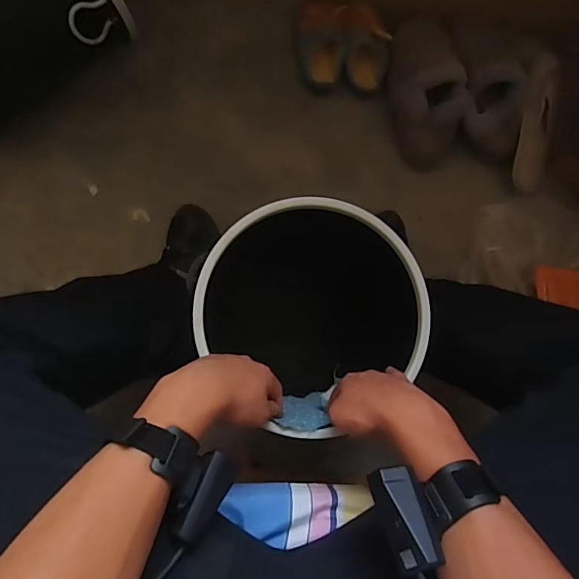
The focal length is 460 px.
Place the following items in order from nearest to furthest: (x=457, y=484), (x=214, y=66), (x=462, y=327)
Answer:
(x=457, y=484) < (x=462, y=327) < (x=214, y=66)

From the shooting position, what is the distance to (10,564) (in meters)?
0.262

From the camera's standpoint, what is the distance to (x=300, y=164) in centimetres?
87.9

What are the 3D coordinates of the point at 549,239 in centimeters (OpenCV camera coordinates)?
(49.4, -9.4, 85.6)

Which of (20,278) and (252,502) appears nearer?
(252,502)

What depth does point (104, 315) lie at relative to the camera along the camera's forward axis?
55.9 cm

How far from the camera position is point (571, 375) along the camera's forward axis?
17.48 inches

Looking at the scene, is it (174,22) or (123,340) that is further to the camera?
(174,22)

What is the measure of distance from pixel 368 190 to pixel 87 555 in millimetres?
751

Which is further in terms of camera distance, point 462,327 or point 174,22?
point 174,22

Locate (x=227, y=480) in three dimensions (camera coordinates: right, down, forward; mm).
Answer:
(-50, 156, 368)

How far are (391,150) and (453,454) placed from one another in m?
0.641

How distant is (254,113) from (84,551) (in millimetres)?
762

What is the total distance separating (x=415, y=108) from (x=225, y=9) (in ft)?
1.333

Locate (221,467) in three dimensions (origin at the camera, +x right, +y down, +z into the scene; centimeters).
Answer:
(-5.5, 14.4, 36.6)

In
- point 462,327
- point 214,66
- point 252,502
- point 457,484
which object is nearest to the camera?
point 457,484

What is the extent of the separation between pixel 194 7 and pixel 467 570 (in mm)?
962

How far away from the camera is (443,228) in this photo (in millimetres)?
841

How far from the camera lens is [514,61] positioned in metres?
0.791

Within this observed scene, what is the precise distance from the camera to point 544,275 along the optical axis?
824 millimetres

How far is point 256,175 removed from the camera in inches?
34.19

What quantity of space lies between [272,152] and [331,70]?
0.179 m

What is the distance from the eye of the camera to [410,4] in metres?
0.865
